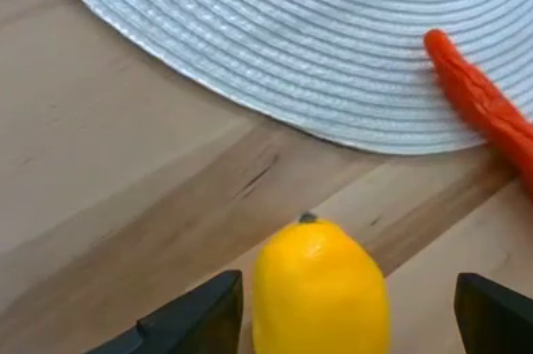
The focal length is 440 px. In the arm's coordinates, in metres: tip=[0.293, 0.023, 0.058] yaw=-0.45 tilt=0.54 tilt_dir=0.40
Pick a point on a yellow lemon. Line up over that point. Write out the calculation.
Yellow lemon: at (318, 314)
Spot straight below the gripper: (319, 283)
Offset right in the image: about -0.001 m
Offset up in the image: about -0.009 m
Image right, in the arm's axes = (cos(yaw), sin(yaw)) = (cos(-0.45), sin(-0.45)) = (0.900, -0.435)
Image up, in the arm's axes = (-sin(yaw), cos(yaw)) = (0.435, 0.900)
Move = offset right * image right + offset up * image up = -0.001 * (0.900, -0.435) + (-0.009) * (0.435, 0.900) = (-0.005, -0.008) m
Goal = tip + move = (0.293, 0.023) + (-0.005, -0.008) = (0.288, 0.015) m
Distance to move = sqrt((-0.005)^2 + (-0.008)^2) = 0.009 m
Lined up before the move (within 0.02 m)? 0.009 < 0.02, so yes
